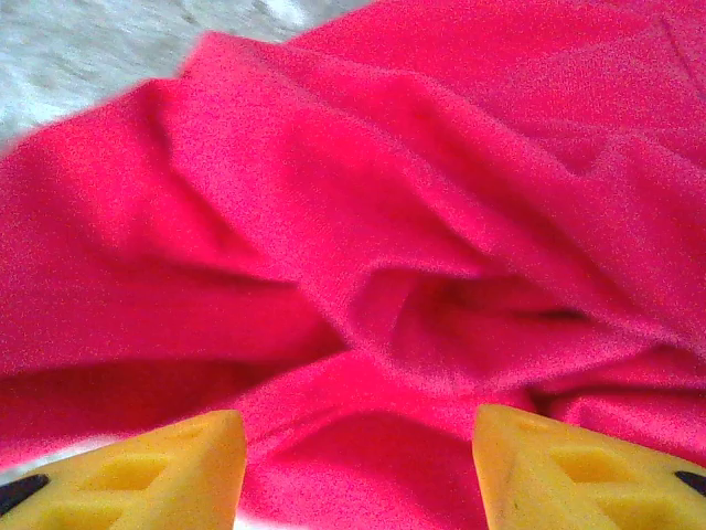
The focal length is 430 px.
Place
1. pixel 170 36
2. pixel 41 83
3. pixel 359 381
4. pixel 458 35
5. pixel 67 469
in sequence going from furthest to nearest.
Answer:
pixel 41 83
pixel 170 36
pixel 458 35
pixel 359 381
pixel 67 469

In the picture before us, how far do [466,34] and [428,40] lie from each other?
0.052 ft

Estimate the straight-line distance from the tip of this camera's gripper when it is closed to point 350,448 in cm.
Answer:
6.3

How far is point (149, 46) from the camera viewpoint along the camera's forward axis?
0.863 ft

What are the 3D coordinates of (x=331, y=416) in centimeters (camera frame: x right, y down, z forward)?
(-0.8, 5.5, 15.6)

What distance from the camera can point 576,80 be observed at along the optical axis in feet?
0.55

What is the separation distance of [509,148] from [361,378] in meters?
0.09

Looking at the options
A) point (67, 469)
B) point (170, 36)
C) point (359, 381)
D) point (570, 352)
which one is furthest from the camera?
point (170, 36)

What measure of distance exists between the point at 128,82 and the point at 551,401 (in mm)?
295

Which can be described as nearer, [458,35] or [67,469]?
[67,469]

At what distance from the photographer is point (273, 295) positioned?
0.547 feet

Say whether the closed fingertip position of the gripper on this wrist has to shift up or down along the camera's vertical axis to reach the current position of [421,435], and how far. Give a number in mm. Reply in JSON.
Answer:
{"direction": "down", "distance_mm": 26}

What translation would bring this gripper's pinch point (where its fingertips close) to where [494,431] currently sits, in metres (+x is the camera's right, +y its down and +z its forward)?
(0.025, -0.004, -0.013)

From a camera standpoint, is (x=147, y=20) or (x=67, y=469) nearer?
(x=67, y=469)

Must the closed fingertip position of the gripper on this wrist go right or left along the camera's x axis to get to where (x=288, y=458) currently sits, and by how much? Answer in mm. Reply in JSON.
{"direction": "left", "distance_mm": 24}

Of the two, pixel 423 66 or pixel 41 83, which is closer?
pixel 423 66

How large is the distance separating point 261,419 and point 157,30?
0.24m

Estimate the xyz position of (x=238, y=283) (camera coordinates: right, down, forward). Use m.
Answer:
(-0.044, 0.007, 0.165)

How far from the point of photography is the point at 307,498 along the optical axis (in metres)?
0.15

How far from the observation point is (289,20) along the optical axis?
0.22 meters

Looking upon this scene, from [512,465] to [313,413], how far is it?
92mm

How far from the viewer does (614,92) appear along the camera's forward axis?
164 millimetres

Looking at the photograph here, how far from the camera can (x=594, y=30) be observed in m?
0.17

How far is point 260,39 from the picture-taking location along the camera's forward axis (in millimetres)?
232

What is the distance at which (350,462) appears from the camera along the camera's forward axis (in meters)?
0.15

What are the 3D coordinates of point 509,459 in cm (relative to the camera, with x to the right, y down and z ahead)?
(2.7, 3.4, 7.4)
